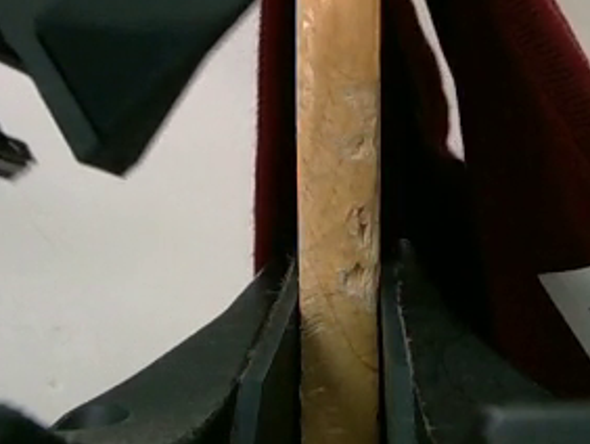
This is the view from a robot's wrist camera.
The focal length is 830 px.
Comparing pixel (x=1, y=436) and pixel (x=302, y=373), the more distant object is pixel (x=302, y=373).
Measured from the camera, the farther of pixel (x=584, y=86) and pixel (x=120, y=398) is pixel (x=584, y=86).
Along the camera's viewing axis, pixel (x=519, y=7) is 0.120 m out.
